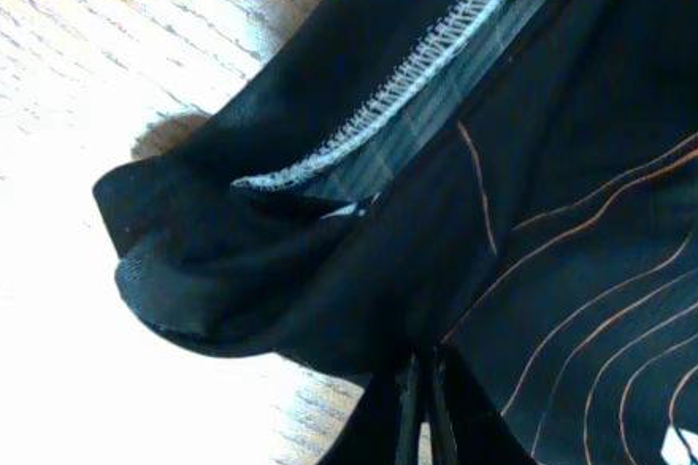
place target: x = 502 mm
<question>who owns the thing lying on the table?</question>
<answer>Can't tell from a photo.</answer>
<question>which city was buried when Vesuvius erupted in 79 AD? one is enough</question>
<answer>Pompeii</answer>
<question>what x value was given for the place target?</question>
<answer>502 mm</answer>
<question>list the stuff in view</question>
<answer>dark fabric, light wood-grain surface, gripper tips</answer>
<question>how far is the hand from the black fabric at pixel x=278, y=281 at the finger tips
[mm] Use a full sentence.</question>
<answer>The black fabric at pixel x=278, y=281 is located 31 mm from the end effector's fingertips.</answer>
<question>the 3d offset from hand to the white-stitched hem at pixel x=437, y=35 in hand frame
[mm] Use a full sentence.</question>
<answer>Expressed in the hand's own frame, the displacement to the white-stitched hem at pixel x=437, y=35 is 3 mm to the right, 58 mm up and 13 mm forward.</answer>
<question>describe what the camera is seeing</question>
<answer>A dark garment or cloth with thin orange lines and a pale stitched seam lies bunched up on a light wood-grain surface, with dark gripper tips at the bottom edge.</answer>
